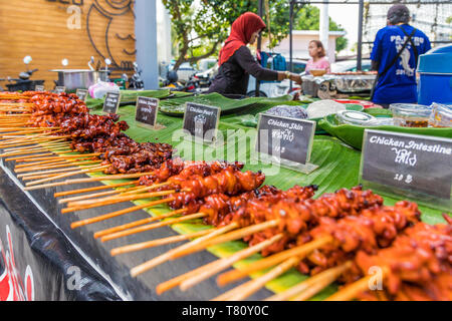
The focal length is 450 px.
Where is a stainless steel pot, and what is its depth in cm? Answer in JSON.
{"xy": [78, 78], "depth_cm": 386.6}
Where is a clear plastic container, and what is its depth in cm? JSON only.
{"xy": [411, 114], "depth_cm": 186.2}
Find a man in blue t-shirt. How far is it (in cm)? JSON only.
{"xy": [405, 62], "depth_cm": 332.0}
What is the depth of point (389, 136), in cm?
154.2
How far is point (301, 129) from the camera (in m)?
1.77
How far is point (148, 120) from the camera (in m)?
2.47
